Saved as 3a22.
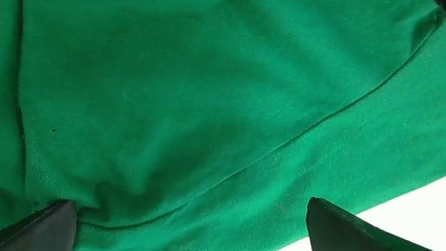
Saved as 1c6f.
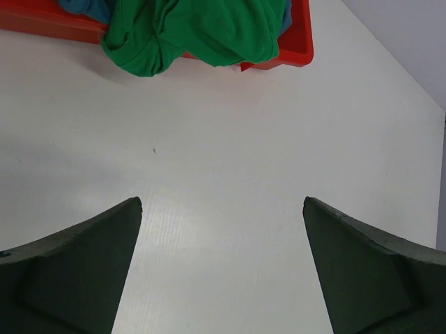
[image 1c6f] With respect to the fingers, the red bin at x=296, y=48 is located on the right.
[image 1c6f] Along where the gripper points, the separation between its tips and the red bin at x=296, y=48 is 278 mm.
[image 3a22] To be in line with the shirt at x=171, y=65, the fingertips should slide 5 mm left.
